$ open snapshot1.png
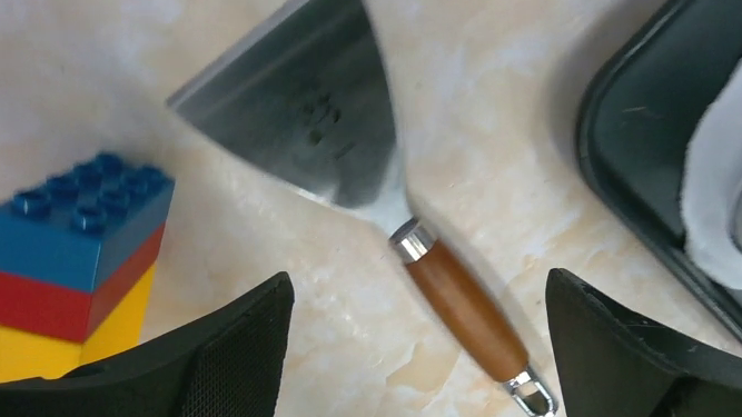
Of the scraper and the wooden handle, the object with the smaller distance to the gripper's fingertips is the wooden handle.
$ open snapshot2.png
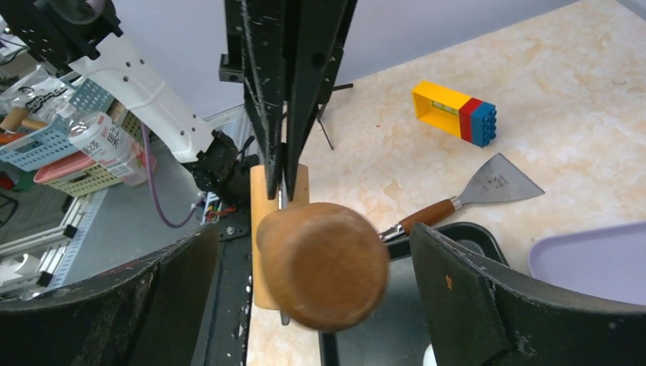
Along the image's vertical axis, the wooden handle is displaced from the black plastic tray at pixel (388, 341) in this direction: up.
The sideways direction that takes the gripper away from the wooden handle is left.
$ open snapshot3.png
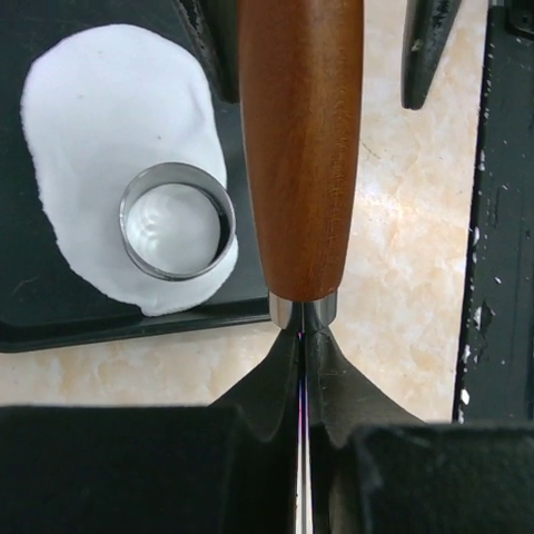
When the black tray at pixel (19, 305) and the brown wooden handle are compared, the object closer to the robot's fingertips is the brown wooden handle.
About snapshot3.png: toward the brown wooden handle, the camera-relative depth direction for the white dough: closer
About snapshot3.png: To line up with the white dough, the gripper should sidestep left.
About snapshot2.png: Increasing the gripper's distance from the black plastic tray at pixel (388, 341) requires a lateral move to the left.
